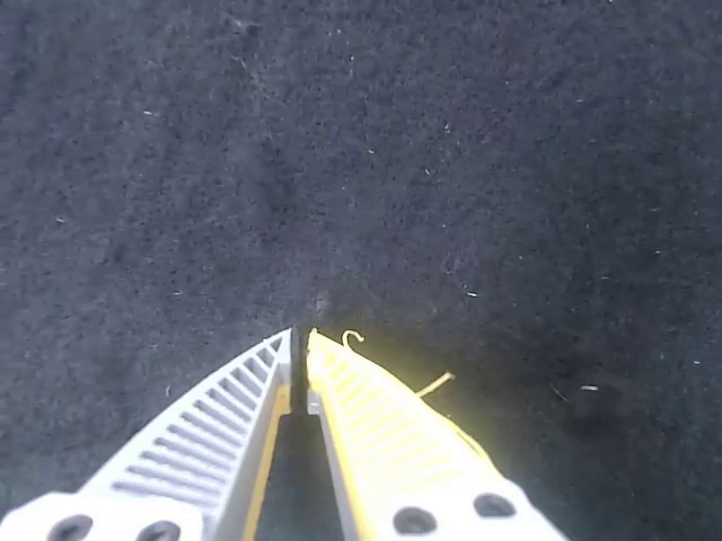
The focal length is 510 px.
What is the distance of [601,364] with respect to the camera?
13.7 cm

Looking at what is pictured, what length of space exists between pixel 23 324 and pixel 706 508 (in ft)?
0.607

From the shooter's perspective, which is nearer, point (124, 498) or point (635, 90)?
point (124, 498)

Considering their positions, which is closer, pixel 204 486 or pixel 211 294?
pixel 204 486

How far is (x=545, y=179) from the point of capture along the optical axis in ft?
0.453

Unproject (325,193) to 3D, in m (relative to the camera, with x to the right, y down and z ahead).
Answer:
(-0.006, -0.018, 0.134)

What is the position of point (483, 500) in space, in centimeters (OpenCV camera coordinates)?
(1.9, 3.4, 7.3)

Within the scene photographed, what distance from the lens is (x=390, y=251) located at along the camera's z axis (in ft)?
0.440

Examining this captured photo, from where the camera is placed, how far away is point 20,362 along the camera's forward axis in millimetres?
128

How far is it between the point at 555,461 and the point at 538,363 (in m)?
0.026

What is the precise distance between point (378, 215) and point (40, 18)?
0.331ft

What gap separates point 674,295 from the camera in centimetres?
13.9

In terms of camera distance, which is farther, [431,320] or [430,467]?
[431,320]

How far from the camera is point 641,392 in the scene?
0.452ft

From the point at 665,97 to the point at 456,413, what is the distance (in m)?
0.104

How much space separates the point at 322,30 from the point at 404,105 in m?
0.029

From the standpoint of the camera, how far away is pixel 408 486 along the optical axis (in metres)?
0.076

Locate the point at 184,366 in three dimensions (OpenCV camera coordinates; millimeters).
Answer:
(-41, 26, 130)

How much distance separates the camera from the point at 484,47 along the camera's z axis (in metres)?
0.139

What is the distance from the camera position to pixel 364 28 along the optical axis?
13.7cm

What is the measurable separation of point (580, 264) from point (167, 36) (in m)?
0.124
